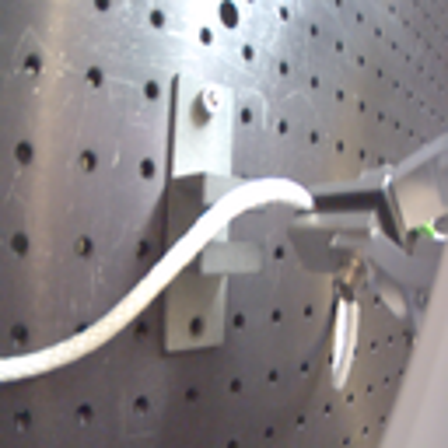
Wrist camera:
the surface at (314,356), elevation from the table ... 0.0cm
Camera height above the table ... 13.9cm
